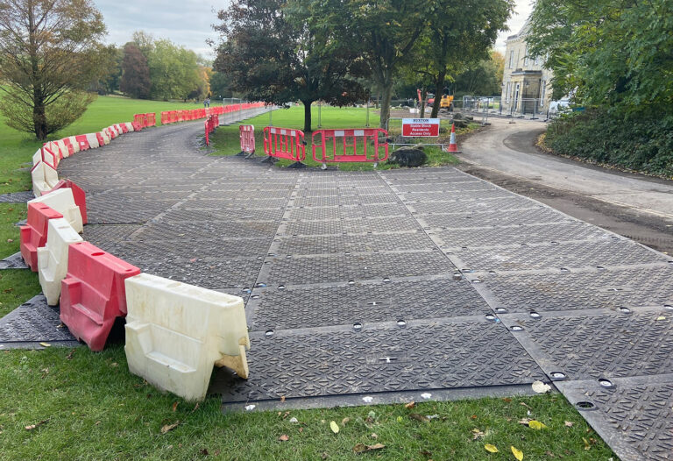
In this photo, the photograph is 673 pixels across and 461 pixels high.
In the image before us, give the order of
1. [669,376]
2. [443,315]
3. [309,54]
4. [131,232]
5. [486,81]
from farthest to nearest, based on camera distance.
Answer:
[486,81], [309,54], [131,232], [443,315], [669,376]

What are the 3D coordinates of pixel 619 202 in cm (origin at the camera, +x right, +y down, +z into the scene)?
(592, -58, 1026)

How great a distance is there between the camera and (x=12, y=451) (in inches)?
115

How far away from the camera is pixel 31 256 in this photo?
606 cm

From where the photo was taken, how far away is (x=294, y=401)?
3.43 m

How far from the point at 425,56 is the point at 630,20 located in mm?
13633

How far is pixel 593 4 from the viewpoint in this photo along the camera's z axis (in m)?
15.6

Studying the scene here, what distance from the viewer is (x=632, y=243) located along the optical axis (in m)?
6.97

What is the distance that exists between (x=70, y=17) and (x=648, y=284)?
2498 centimetres

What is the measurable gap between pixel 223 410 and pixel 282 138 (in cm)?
1503

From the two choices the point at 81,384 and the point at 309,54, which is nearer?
the point at 81,384

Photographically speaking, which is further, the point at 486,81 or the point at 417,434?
the point at 486,81

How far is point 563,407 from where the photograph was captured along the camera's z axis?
3.26 meters

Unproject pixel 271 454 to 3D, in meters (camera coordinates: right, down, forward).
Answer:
(-0.39, 1.32, 2.90)

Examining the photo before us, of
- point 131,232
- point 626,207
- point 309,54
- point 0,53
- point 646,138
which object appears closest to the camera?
point 131,232

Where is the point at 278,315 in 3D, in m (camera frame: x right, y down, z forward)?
(-0.57, 0.83, 4.80)

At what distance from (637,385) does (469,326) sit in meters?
1.37

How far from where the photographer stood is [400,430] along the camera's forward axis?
307 centimetres

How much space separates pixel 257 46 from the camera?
25.9m

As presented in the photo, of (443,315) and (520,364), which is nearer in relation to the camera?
(520,364)

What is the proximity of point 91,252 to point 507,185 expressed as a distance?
33.9 feet

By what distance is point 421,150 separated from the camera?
17.2 metres

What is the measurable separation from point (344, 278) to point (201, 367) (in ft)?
8.93
